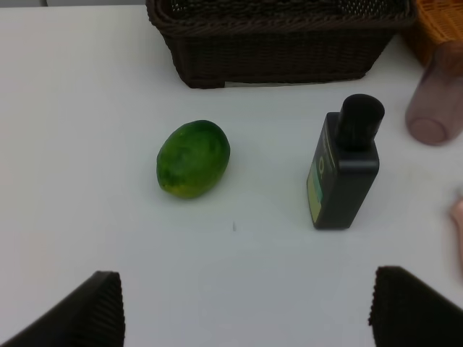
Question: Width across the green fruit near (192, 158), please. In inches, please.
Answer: 2.5 in

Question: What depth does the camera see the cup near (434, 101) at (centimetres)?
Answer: 45.9 cm

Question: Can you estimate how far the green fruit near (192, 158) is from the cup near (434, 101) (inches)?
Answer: 10.3 in

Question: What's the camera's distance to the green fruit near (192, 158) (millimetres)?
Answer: 392 mm

